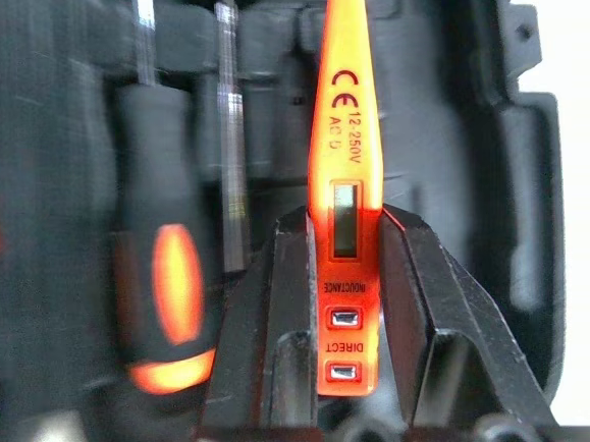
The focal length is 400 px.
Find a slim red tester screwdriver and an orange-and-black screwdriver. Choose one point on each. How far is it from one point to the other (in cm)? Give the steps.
Slim red tester screwdriver: at (342, 157), depth ~ 8.8 cm
Orange-and-black screwdriver: at (164, 279), depth ~ 10.7 cm
Difference in the image plane ~ 5.5 cm
Depth difference = 10.7 - 8.8 = 1.9 cm
Straight-line distance = sqrt(difference in the image plane**2 + depth difference**2) = sqrt(5.5**2 + 1.9**2) = 5.8 cm
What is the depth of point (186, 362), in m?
0.10
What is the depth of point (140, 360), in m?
0.10
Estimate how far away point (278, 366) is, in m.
0.06
